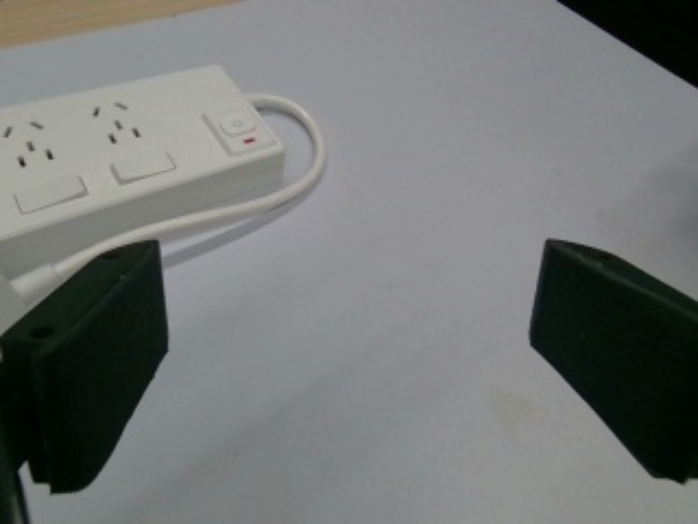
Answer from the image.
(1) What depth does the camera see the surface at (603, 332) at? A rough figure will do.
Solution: 0.09 m
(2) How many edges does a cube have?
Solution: A cube has twelve edges.
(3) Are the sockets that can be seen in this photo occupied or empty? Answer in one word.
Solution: Empty
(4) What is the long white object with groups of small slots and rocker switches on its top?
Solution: It is a power strip.
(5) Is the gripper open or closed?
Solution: The gripper is open.
